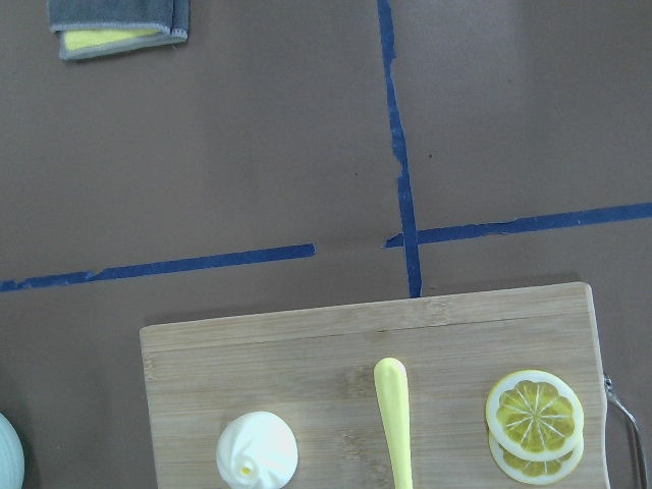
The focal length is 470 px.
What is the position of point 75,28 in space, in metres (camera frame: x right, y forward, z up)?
(-0.208, 0.388, 0.178)

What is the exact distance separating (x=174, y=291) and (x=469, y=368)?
0.772 feet

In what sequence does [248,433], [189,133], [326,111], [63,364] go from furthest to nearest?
1. [63,364]
2. [189,133]
3. [326,111]
4. [248,433]

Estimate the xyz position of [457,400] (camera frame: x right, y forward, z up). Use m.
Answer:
(0.089, 0.322, -0.108)

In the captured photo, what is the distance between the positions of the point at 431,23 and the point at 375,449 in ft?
1.008

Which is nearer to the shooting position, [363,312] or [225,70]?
[363,312]

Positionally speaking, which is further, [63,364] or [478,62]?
[63,364]

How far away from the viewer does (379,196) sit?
349mm

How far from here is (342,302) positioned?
1.167 feet

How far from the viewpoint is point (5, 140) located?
1.374 ft

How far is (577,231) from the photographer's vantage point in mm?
320

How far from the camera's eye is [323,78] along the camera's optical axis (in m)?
0.356

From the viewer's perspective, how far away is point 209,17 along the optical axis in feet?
1.232

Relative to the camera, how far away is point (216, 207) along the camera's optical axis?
377 millimetres

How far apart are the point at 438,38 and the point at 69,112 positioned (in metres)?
0.311

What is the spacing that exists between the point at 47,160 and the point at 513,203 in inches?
15.18

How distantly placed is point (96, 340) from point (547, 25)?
16.78 inches

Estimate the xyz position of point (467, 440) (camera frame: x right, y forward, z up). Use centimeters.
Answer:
(9.5, 32.0, -13.4)

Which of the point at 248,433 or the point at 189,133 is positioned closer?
the point at 248,433

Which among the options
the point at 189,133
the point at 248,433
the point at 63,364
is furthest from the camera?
the point at 63,364

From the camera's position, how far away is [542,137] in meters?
0.324

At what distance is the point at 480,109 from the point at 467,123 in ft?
0.043

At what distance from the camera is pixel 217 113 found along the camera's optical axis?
0.375 m
